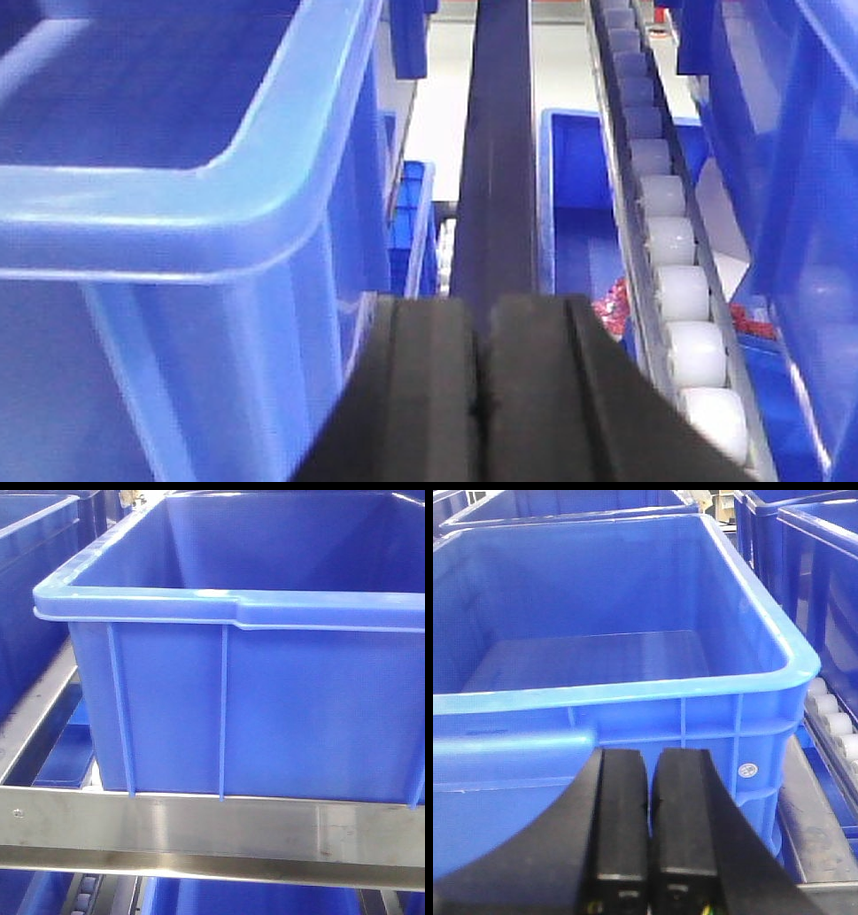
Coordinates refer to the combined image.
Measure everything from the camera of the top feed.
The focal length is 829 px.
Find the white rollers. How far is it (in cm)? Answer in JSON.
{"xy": [679, 296], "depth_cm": 39.5}
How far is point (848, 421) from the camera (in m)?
0.264
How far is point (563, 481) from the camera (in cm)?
7.9
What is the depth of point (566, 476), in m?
0.079
